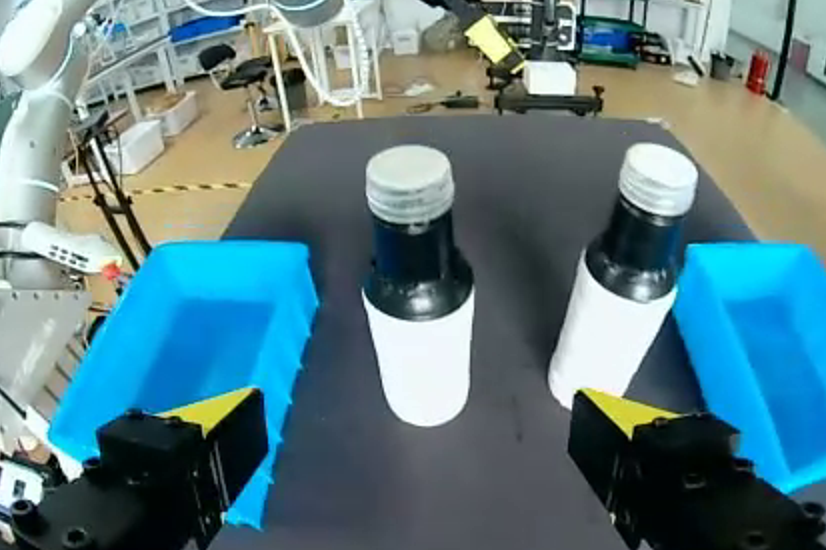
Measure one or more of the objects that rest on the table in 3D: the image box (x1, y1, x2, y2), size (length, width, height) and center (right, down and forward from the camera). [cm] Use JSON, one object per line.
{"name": "black and white bottle", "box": [364, 146, 474, 426], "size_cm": [5.4, 4.3, 19.5], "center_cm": [0.6, 3.0, 24.4]}

